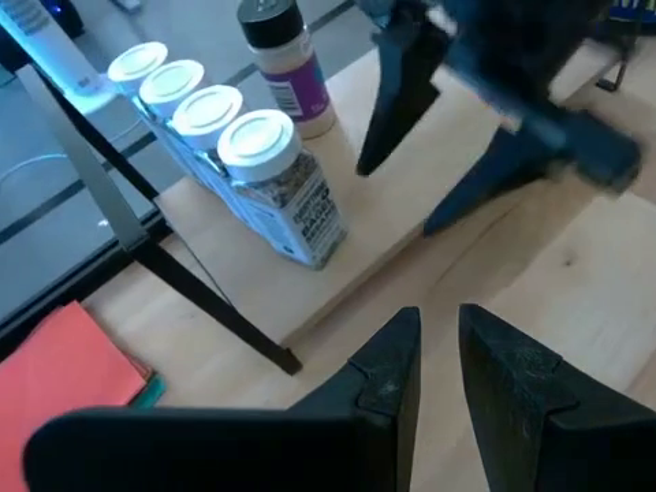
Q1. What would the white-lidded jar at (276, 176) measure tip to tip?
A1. about 11.0 cm

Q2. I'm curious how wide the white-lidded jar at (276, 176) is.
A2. about 4.4 cm

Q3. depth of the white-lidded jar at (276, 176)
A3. about 24.2 cm

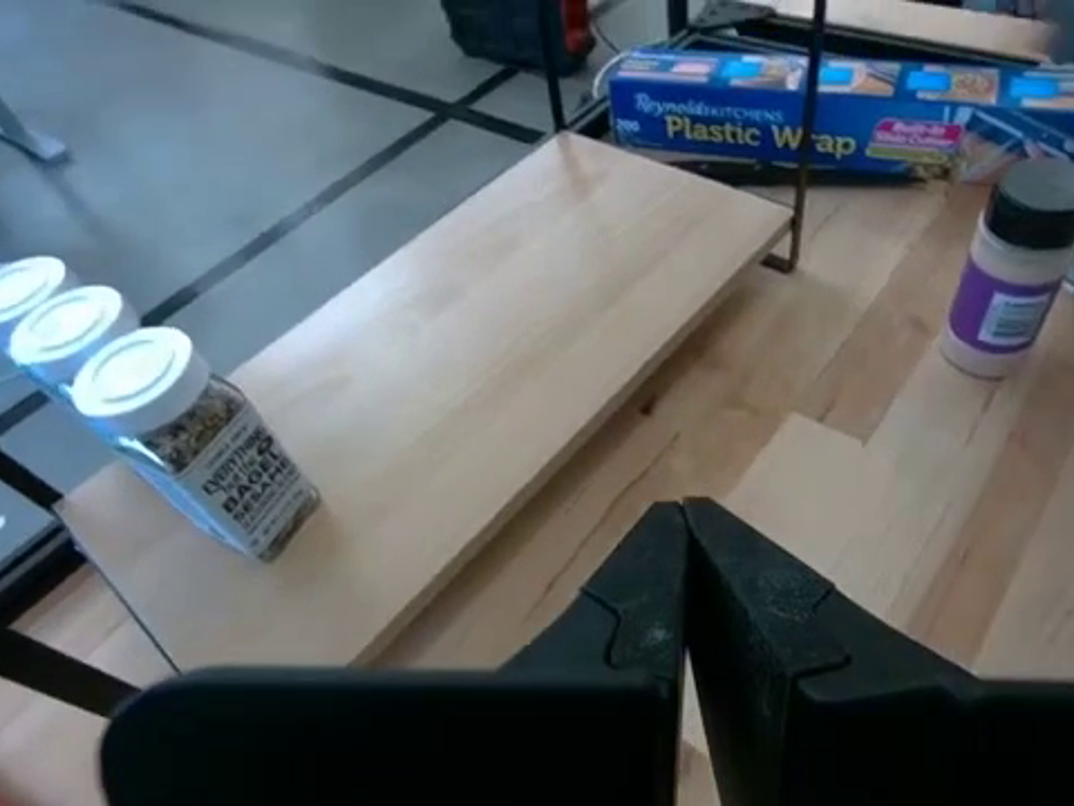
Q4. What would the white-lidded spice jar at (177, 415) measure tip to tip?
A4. about 11.2 cm

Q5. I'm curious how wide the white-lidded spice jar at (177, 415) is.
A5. about 4.6 cm

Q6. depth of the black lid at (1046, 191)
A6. about 33.4 cm

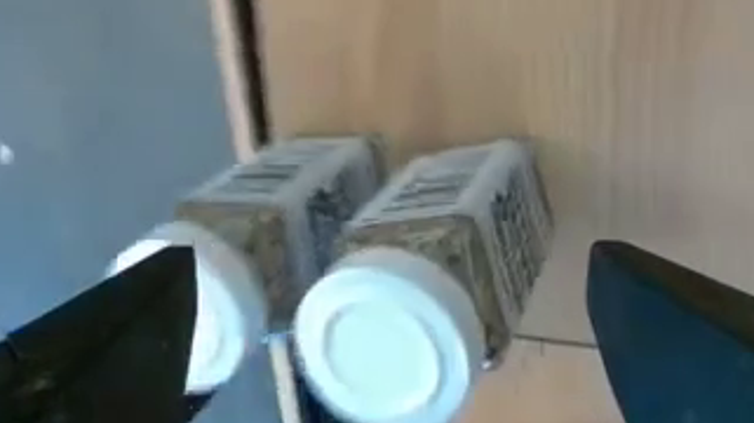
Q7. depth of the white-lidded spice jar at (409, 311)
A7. about 16.8 cm

